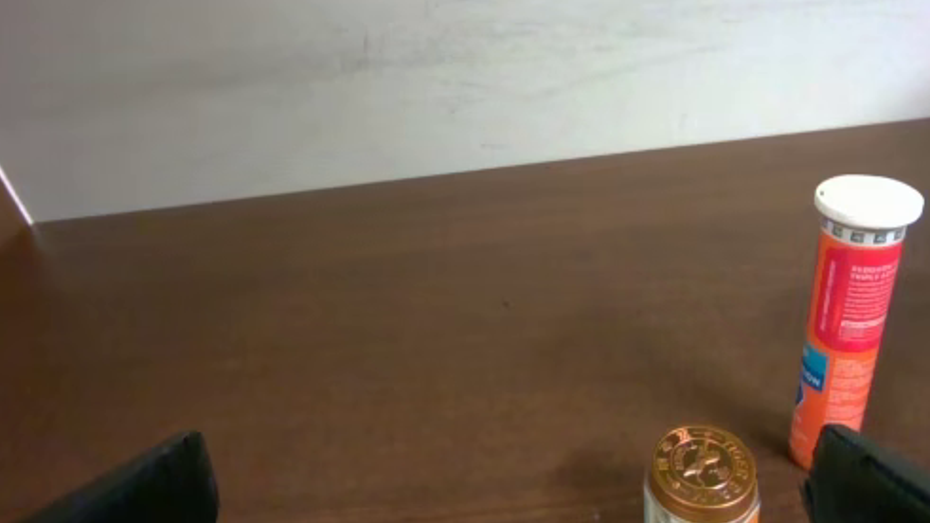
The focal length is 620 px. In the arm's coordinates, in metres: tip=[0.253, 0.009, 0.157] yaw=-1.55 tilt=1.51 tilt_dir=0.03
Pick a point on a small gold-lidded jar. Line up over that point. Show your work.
Small gold-lidded jar: pixel (701, 506)
Going straight down, the gripper lands: below the picture
Gap right in the picture ≈ 0.051 m
Gap up in the picture ≈ 0.075 m
Picture right, in the arm's axes = (cos(yaw), sin(yaw)) = (cos(-1.55), sin(-1.55)) = (0.021, -1.000)
Picture up, in the arm's axes = (-sin(yaw), cos(yaw)) = (1.000, 0.021)
Move = gap right * picture right + gap up * picture up = 0.051 * (0.021, -1.000) + 0.075 * (1.000, 0.021) = (0.076, -0.049) m
Goal = tip + move = (0.253, 0.009) + (0.076, -0.049) = (0.329, -0.040) m
Distance to move = sqrt(0.076^2 + (-0.049)^2) = 0.090 m
Lined up already (within 0.02 m)? 0.090 >= 0.02, so no
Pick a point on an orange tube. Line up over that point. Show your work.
Orange tube: pixel (855, 328)
Going straight down, the gripper lands: below the picture
Gap right in the picture ≈ 0.120 m
Gap up in the picture ≈ 0.122 m
Picture right, in the arm's axes = (cos(yaw), sin(yaw)) = (cos(-1.55), sin(-1.55)) = (0.021, -1.000)
Picture up, in the arm's axes = (-sin(yaw), cos(yaw)) = (1.000, 0.021)
Move = gap right * picture right + gap up * picture up = 0.120 * (0.021, -1.000) + 0.122 * (1.000, 0.021) = (0.125, -0.117) m
Goal = tip + move = (0.253, 0.009) + (0.125, -0.117) = (0.378, -0.108) m
Distance to move = sqrt(0.125^2 + (-0.117)^2) = 0.171 m
Lined up already (within 0.02 m)? 0.171 >= 0.02, so no
